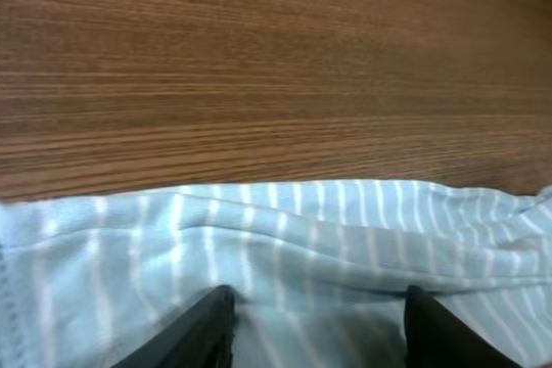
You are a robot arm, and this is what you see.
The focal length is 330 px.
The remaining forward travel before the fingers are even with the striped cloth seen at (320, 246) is 2.9 centimeters.
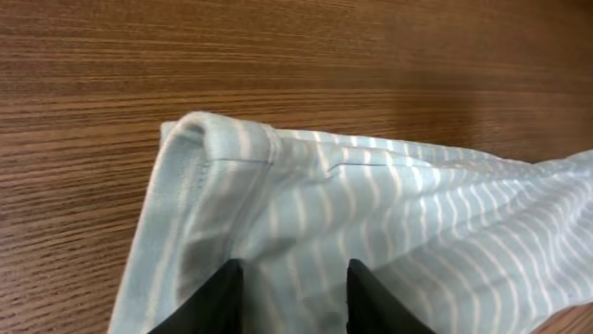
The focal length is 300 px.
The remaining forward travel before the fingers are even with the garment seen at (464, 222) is 5.4 centimeters.
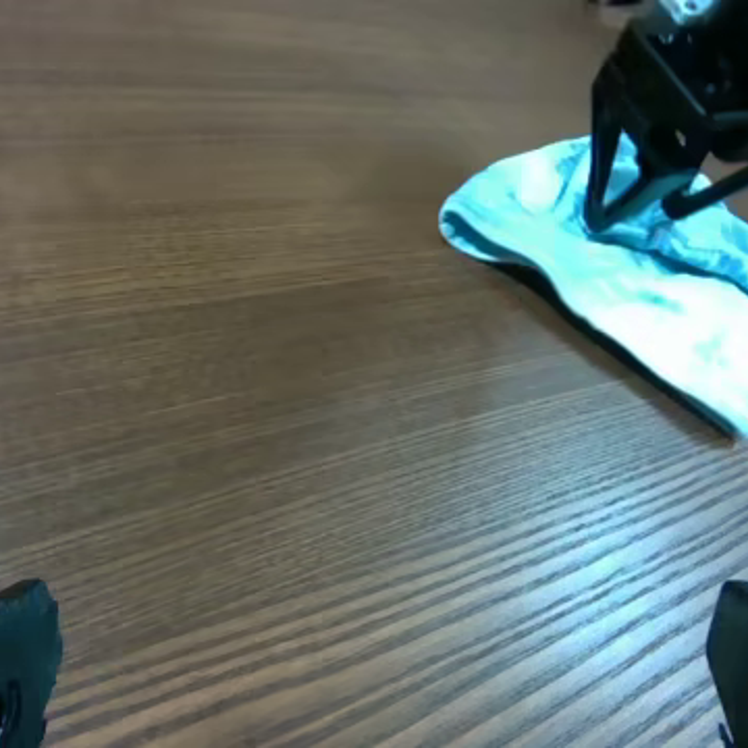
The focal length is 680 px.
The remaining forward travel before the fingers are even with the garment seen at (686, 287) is 28.0 centimeters.
